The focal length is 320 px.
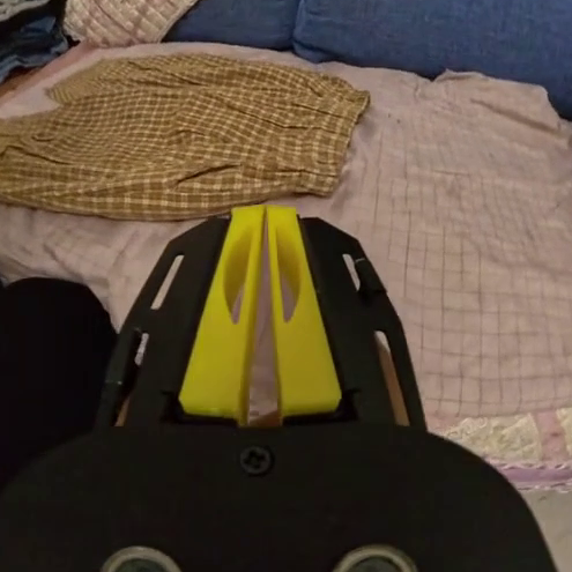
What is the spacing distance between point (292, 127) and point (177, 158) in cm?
14.8

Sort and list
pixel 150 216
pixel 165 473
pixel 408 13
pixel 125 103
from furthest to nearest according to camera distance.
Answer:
pixel 408 13 > pixel 125 103 > pixel 150 216 > pixel 165 473

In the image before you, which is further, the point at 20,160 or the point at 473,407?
the point at 20,160

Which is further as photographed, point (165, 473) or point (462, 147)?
point (462, 147)

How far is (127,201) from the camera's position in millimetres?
287

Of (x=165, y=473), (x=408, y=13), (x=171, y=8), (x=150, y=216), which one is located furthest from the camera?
(x=171, y=8)

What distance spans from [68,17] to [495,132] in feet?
3.625

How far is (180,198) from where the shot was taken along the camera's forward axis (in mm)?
287

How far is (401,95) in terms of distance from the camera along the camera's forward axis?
49.0 centimetres

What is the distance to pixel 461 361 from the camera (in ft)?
0.769

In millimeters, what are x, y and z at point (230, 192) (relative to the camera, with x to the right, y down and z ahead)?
(-52, -86, 289)

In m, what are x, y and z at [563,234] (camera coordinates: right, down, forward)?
(0.336, -0.044, 0.307)

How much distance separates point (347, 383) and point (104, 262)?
268 mm

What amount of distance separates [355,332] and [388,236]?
0.240 metres

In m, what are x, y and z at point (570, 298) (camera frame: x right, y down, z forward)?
(0.276, 0.028, 0.249)

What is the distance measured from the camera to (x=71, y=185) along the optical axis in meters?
0.288

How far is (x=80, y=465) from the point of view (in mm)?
48

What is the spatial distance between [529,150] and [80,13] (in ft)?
3.675

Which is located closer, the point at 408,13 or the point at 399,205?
the point at 399,205

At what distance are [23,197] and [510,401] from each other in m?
0.509

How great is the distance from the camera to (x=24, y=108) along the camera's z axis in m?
0.457

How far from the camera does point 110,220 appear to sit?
29.3cm

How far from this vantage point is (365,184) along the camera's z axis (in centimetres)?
33.2
